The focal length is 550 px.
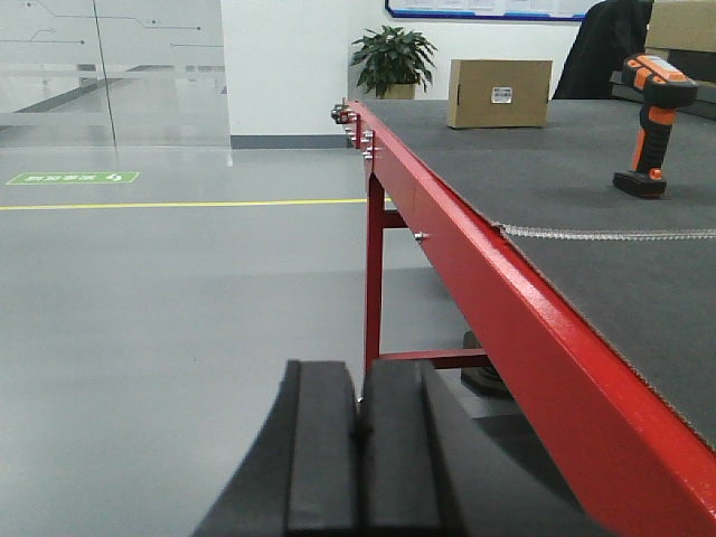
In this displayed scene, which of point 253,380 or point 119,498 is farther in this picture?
point 253,380

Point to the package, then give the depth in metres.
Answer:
(500, 92), 1.297 metres

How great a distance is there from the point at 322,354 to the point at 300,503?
1658 millimetres

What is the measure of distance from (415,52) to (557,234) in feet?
12.11

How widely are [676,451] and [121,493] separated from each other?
121.2 cm

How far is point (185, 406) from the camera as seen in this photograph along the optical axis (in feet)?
4.84

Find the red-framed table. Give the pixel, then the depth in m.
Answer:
(470, 239), 0.634 m

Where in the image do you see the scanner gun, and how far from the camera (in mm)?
(651, 124), 761 mm

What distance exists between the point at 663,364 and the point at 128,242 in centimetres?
244.4

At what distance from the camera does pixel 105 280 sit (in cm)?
213.7

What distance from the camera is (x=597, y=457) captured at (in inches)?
14.54

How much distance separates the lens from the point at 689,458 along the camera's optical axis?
0.988 feet

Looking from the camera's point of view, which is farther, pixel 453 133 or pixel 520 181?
pixel 453 133

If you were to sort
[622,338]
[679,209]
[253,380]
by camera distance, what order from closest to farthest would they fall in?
[622,338], [679,209], [253,380]

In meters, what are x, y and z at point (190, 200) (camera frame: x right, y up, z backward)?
(-0.913, 0.271, -3.043)

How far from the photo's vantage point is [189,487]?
123.5cm

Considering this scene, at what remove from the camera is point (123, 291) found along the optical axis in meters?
2.05

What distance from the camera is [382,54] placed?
4006 millimetres

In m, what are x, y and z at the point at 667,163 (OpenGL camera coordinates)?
(0.519, 0.145, -0.936)

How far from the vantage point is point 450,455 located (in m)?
0.09
